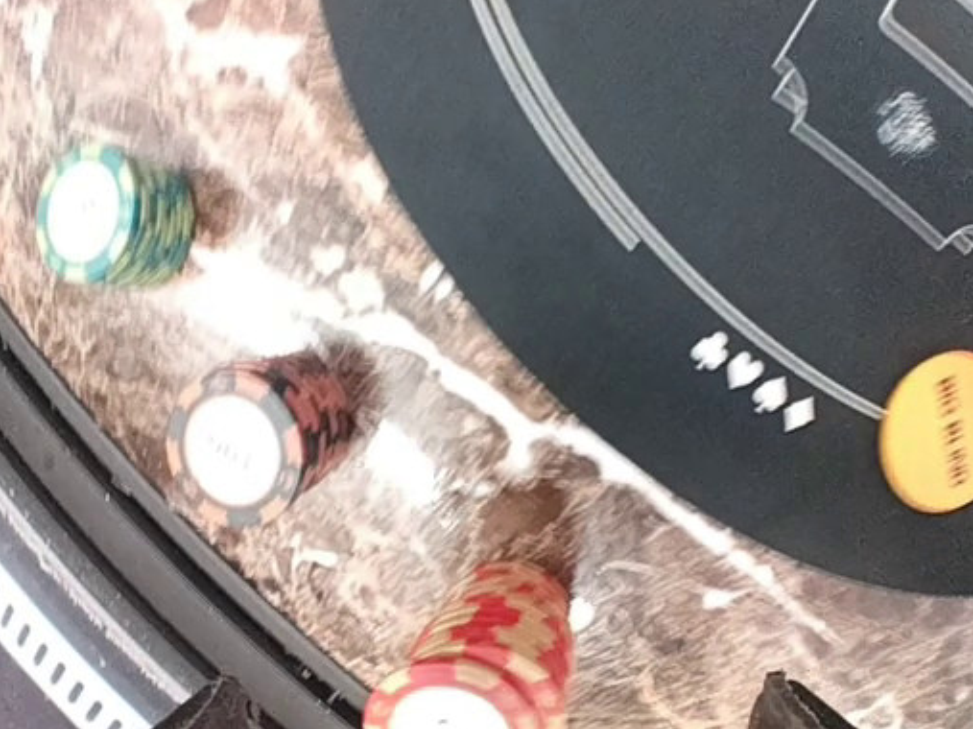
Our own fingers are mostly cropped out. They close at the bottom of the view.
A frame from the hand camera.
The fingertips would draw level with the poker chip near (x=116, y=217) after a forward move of 98 millimeters.
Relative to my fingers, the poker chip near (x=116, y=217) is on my left.
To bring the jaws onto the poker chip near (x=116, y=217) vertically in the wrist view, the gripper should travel 64 millimeters up.
